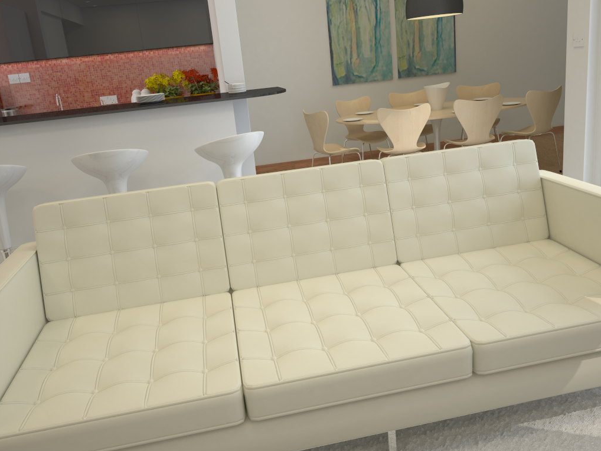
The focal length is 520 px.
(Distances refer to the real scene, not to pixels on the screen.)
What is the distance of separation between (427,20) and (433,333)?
588 cm

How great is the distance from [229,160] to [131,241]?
111 centimetres

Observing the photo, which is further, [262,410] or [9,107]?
[9,107]

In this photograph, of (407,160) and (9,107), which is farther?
(9,107)

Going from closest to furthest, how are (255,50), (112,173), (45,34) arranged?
1. (112,173)
2. (45,34)
3. (255,50)

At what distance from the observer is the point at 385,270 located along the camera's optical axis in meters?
2.40

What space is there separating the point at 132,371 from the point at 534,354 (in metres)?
1.39

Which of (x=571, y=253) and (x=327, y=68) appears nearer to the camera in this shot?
(x=571, y=253)

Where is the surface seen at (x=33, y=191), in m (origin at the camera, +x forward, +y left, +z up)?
(3.55, 1.81, 0.23)

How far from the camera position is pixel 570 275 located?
220 cm

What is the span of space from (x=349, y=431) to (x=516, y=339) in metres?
0.65

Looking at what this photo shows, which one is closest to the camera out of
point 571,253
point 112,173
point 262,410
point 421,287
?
point 262,410

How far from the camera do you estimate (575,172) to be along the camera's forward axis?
4.34m

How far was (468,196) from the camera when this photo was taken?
8.22ft

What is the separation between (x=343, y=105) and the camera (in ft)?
20.0

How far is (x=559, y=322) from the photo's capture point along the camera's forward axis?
186cm

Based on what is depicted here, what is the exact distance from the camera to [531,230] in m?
2.55

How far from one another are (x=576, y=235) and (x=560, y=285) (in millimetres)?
387

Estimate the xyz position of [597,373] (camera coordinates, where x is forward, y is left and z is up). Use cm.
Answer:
(191, -107, -53)

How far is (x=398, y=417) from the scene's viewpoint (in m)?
1.81

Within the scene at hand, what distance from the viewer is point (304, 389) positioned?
5.59 ft

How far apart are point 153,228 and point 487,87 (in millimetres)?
5283

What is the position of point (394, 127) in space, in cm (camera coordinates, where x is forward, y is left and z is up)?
(487, -89, 92)
